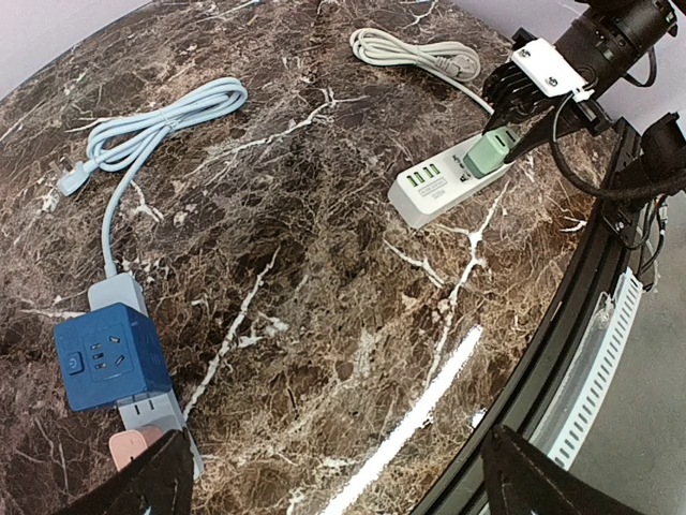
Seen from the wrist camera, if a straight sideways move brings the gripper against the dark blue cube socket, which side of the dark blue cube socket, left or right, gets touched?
Right
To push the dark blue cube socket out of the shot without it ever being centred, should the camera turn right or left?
Right
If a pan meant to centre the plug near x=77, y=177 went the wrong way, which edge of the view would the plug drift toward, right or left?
Left
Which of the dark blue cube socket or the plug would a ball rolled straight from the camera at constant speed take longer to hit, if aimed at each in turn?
The plug
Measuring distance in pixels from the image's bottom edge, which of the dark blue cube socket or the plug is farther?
The plug
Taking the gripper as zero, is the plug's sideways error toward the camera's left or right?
Left
